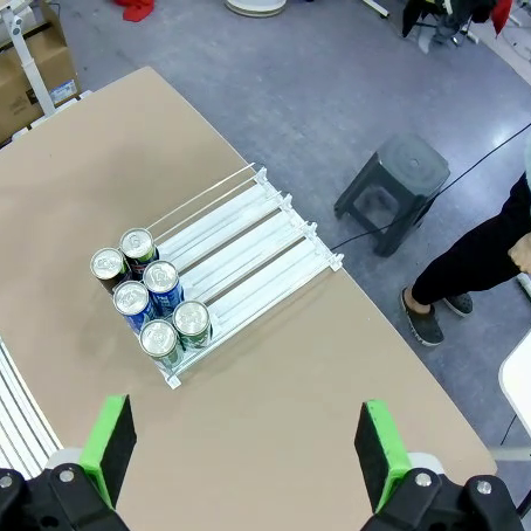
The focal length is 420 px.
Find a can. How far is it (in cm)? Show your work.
Position in the image: (193, 324)
Edge pixels: (173, 324), (211, 324)
Size in the image = 211 - 173 = 38 px
True size ≈ 5.2 cm
Depth = focal length · true size / size in the image = 420 · 5.2 / 38 = 57.5 cm
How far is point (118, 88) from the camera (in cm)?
90.2
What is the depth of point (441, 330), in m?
1.703
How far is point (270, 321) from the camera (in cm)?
73.2
